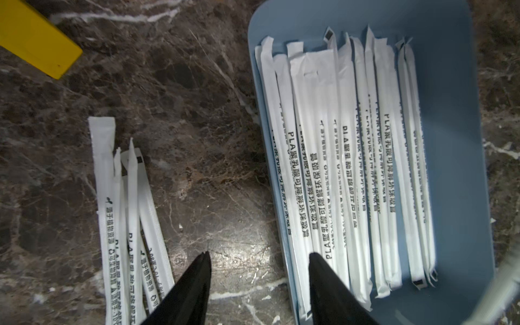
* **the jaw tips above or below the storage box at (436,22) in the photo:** below
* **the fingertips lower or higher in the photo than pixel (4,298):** higher
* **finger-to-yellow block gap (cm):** 19
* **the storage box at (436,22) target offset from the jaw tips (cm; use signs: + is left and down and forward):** [-16, -12, 13]
